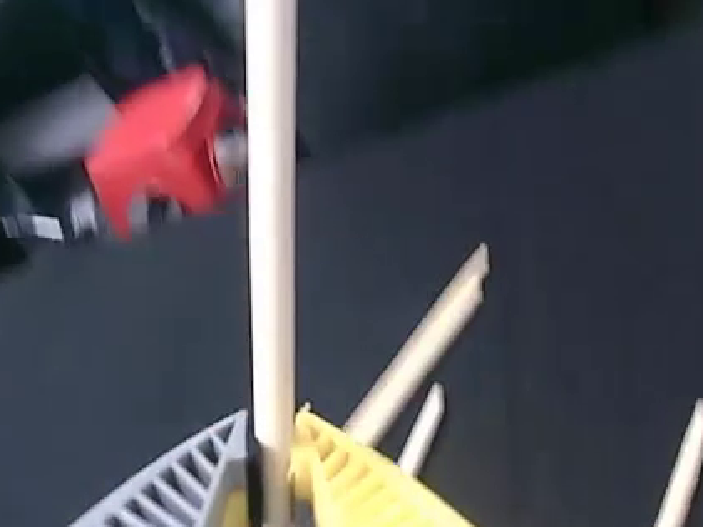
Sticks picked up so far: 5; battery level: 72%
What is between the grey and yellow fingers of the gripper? a pale stick
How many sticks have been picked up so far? 5 sticks
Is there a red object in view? yes
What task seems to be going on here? picking up thin sticks
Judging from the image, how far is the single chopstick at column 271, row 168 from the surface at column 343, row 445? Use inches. 1.8 inches
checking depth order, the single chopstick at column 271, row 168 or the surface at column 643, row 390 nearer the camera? The single chopstick at column 271, row 168
